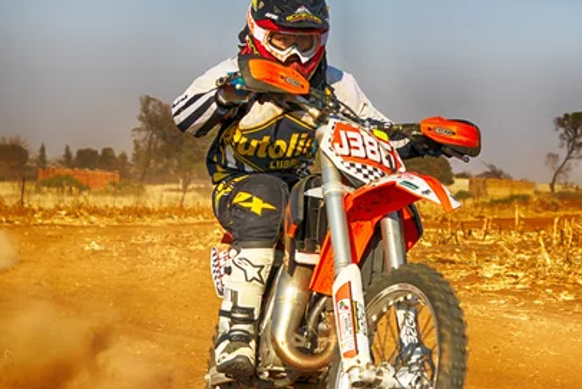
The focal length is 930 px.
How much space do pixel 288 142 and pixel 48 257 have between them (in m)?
10.6

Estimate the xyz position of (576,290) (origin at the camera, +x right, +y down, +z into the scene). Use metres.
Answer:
(3.79, 1.27, 12.21)

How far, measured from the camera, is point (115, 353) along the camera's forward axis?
31.0 ft

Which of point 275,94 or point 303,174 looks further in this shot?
point 303,174

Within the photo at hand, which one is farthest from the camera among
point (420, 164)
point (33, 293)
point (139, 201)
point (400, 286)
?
point (420, 164)

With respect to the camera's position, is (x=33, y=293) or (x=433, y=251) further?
(x=433, y=251)

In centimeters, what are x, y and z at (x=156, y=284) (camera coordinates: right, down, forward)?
(-196, 133, 1377)

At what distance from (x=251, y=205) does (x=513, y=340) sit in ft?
17.2

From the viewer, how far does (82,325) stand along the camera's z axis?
1077 cm

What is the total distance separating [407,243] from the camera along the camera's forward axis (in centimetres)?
495

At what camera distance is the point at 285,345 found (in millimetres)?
5115

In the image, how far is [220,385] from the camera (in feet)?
20.2

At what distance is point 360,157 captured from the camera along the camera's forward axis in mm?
4638

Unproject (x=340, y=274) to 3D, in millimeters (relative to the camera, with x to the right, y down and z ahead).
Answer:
(246, 400, 4644)

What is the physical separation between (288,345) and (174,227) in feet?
55.3

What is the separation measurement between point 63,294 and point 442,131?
9.15 m

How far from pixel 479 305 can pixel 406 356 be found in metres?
7.58

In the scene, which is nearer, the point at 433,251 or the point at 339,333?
the point at 339,333

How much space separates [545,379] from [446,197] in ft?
16.2

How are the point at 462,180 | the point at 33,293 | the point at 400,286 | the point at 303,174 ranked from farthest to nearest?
the point at 462,180 → the point at 33,293 → the point at 303,174 → the point at 400,286

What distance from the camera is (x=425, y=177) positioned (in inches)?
175

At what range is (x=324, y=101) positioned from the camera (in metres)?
4.98

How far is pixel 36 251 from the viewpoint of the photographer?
16.0m
